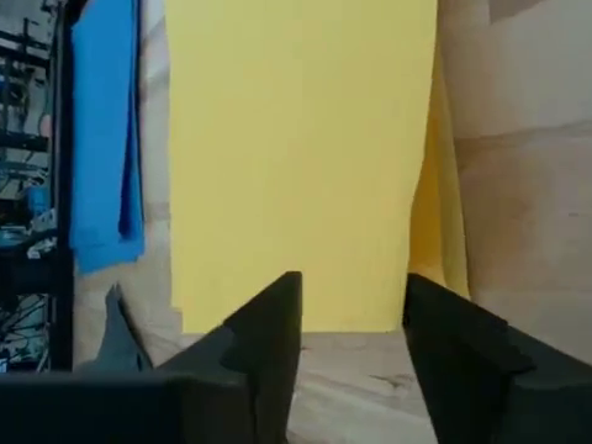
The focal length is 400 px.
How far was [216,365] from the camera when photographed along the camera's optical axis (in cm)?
5.7

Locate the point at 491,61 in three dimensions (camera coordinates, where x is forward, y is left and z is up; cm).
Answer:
(12.7, -6.5, 5.3)

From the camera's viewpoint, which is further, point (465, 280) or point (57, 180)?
point (57, 180)

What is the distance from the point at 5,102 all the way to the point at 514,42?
359.3 centimetres

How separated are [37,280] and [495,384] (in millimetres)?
586

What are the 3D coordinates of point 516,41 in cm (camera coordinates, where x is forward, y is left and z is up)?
(12.1, -6.9, 5.7)

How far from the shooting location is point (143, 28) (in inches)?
14.91

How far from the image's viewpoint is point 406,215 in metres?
0.147

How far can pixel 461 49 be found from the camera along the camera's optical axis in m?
0.136

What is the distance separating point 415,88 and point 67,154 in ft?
1.746

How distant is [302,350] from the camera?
0.199 meters

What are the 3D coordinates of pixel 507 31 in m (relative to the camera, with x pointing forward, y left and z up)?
(0.123, -0.068, 0.061)

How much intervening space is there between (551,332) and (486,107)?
0.073 m

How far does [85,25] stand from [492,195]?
563 mm

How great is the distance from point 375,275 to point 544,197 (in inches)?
2.65

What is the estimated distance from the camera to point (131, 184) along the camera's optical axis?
0.380 metres

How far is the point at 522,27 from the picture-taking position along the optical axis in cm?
12.0

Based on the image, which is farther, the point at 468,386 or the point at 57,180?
the point at 57,180

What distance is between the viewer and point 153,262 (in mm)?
353

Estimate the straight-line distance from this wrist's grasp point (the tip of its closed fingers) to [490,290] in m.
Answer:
0.049

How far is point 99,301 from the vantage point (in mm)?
462

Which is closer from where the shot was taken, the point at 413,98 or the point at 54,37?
the point at 413,98

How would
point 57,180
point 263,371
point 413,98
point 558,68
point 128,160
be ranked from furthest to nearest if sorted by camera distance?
point 57,180 > point 128,160 > point 413,98 > point 558,68 > point 263,371

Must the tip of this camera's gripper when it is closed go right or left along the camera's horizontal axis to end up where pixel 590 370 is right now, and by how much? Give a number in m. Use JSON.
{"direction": "right", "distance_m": 0.026}

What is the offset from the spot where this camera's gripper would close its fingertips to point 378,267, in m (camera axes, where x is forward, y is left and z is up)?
(0.049, -0.015, 0.001)

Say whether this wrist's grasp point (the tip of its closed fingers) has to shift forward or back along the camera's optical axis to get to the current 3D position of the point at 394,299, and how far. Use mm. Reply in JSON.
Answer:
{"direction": "forward", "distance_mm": 43}

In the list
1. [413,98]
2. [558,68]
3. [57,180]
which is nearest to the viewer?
[558,68]
